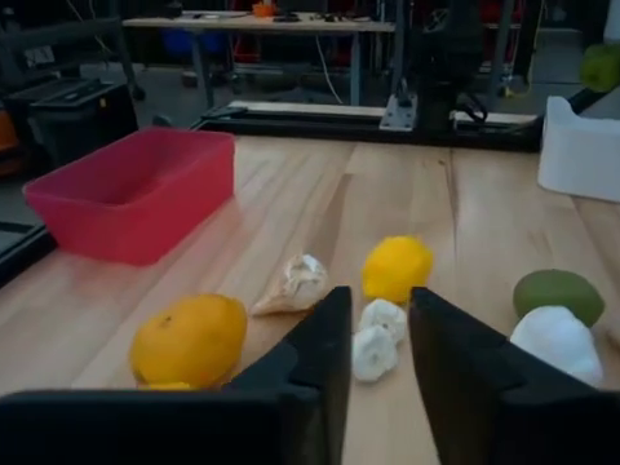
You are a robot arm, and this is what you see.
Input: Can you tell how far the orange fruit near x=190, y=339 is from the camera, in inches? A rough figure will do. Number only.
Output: 10
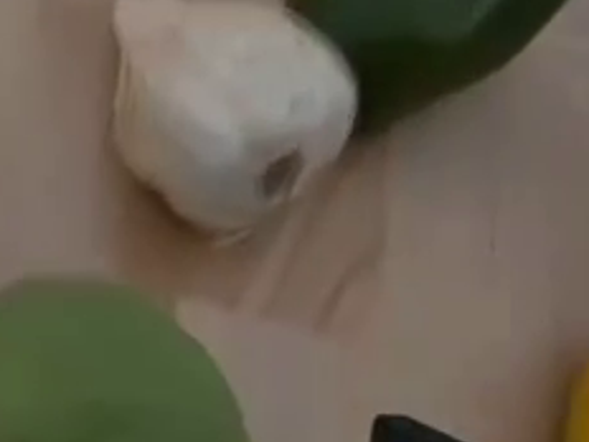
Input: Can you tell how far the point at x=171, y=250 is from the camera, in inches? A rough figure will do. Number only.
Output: 7
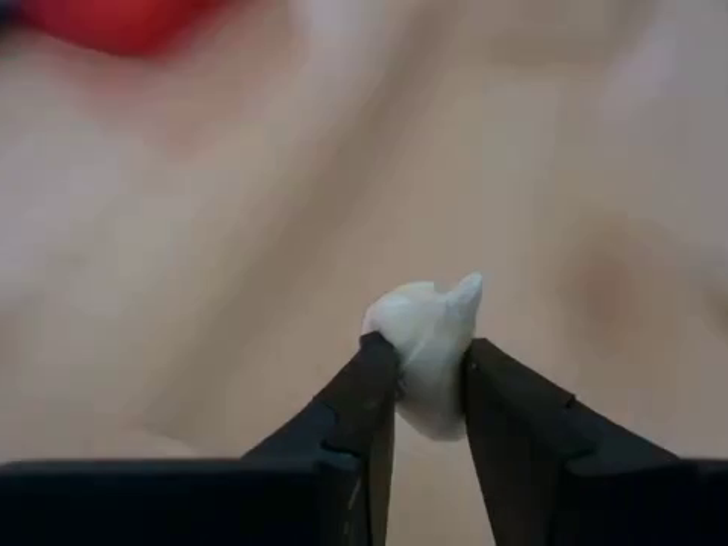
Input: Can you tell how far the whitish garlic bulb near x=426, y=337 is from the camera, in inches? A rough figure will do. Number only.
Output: 4
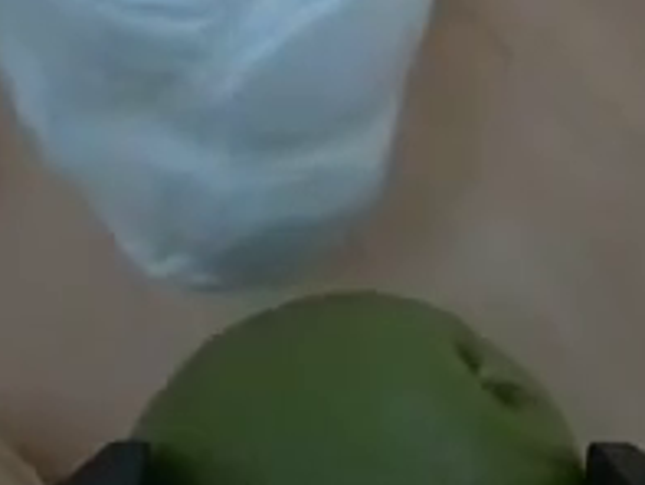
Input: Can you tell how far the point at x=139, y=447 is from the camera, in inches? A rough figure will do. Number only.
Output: 4
